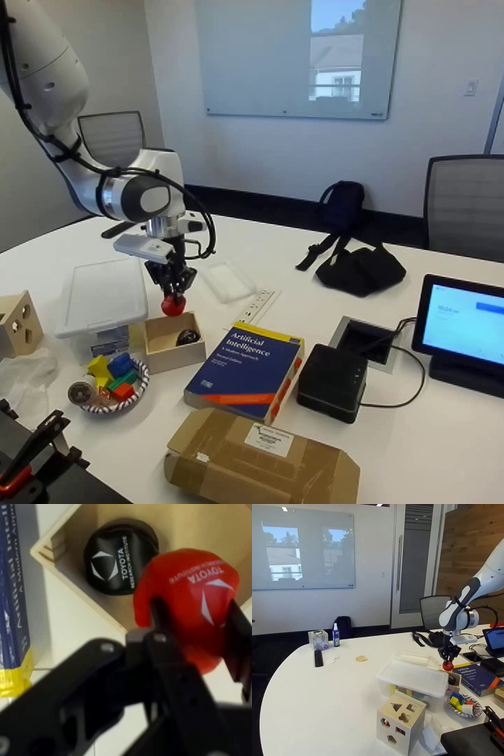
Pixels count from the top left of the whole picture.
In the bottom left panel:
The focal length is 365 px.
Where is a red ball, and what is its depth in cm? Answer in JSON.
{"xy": [193, 585], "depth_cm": 15.3}
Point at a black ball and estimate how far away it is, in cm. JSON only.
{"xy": [117, 561], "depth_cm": 23.5}
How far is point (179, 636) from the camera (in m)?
0.153
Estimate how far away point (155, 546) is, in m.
0.245
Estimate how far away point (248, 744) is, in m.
0.083
